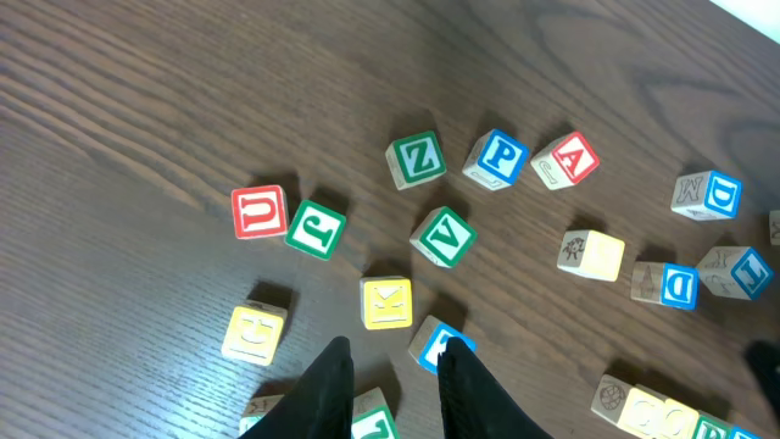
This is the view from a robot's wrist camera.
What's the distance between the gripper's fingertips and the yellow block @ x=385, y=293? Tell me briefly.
157mm, roughly.

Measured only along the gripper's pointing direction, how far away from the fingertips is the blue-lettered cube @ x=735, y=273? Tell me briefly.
About 179mm, forward only.

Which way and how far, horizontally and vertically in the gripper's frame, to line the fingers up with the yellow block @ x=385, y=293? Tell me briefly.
Shift 4mm to the left and 81mm down.

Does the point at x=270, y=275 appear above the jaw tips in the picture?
Yes.

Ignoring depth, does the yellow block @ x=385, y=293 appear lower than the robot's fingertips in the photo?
No.

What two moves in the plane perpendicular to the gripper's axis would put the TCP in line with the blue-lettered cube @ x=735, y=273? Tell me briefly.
Shift 261mm to the right and 96mm down.

